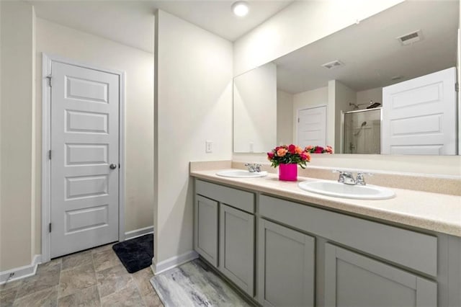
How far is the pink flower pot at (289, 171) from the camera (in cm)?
145.8
